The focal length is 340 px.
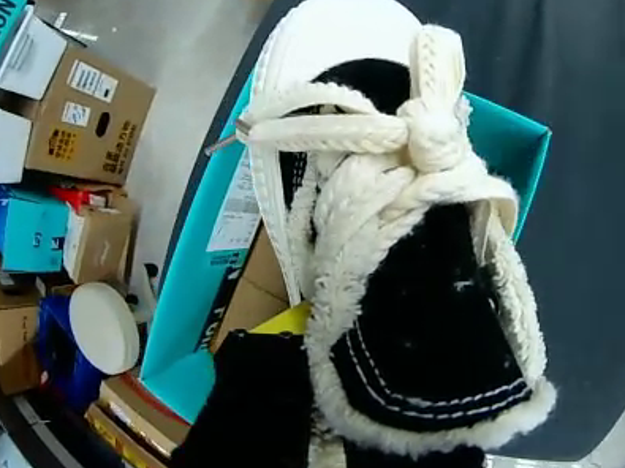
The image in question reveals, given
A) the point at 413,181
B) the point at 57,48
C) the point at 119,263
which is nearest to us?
the point at 413,181

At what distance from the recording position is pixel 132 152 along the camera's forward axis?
4.557 ft

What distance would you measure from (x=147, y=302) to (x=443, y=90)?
1576 millimetres

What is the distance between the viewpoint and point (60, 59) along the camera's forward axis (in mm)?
836

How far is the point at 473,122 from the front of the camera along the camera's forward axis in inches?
8.58

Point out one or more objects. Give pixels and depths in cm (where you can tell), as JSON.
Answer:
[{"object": "shoe", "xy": [418, 283]}, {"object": "shoebox", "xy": [515, 149], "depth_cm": 22.2}]

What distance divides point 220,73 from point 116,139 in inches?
22.10

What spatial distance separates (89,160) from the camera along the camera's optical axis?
117.1cm

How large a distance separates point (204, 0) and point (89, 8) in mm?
1200

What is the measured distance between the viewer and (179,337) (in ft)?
1.032

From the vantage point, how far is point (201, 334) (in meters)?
0.358

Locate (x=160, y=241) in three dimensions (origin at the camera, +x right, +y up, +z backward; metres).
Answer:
(-0.666, -0.049, -1.371)

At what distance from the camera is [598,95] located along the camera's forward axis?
272mm

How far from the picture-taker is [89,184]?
1247 mm

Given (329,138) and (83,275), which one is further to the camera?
(83,275)

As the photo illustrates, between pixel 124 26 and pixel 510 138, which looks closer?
pixel 510 138

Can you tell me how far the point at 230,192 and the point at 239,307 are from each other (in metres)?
0.172

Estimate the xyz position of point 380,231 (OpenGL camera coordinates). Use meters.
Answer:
(0.015, 0.000, -0.075)
